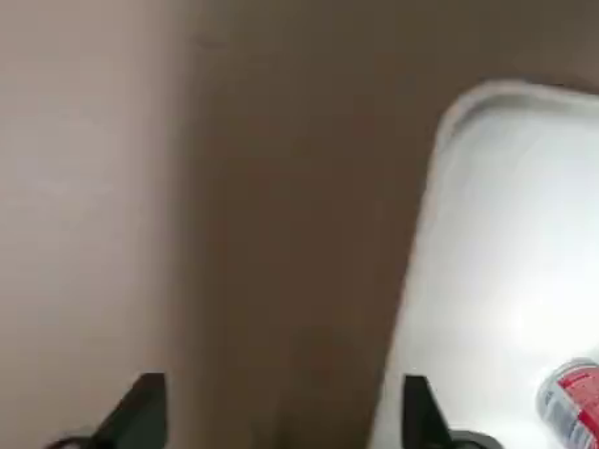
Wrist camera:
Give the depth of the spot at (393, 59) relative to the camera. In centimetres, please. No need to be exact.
26 cm

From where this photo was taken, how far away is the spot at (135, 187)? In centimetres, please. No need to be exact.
27 cm

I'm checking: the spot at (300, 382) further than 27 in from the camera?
No

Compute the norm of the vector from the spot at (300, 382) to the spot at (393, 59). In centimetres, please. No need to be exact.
19 cm

